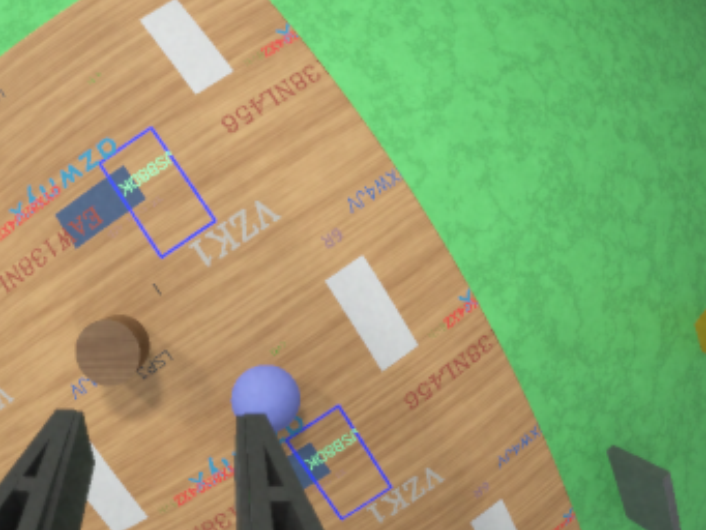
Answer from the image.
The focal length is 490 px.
Q: What is the Euclidean distance between the cylinder at (112, 350) and the ball at (268, 394) (inches)?
A: Measured in 3D, the distance from the cylinder at (112, 350) to the ball at (268, 394) is 3.7 inches.
Q: What's the z-distance of the spot at pixel (613, 317) from the camera (inches)?
A: The spot at pixel (613, 317) lies at roughly 57.7 inches from the camera.
Q: Figure out whether the spot at pixel (419, 483) or the ball at (268, 394) is nearer the camera.
A: Comparing the ball at (268, 394) and the spot at pixel (419, 483), the smaller distance from the camera belongs to the ball at (268, 394).
Q: please estimate depth for the cylinder at (112, 350)
[inches]
A: The estimated depth of the cylinder at (112, 350) from the camera is 10.2 inches.
Q: The spot at pixel (551, 19) is how far from the camera (inches)?
A: The range from the camera to the spot at pixel (551, 19) is 56.7 inches.
Q: Checking: how far is the spot at pixel (613, 317) from the spot at pixel (551, 19) (inches)?
A: The distance from the spot at pixel (613, 317) to the spot at pixel (551, 19) is 37.8 inches.
Q: The spot at pixel (394, 237) — depth (inches)?
A: The distance between the lens and the spot at pixel (394, 237) is 13.2 inches.
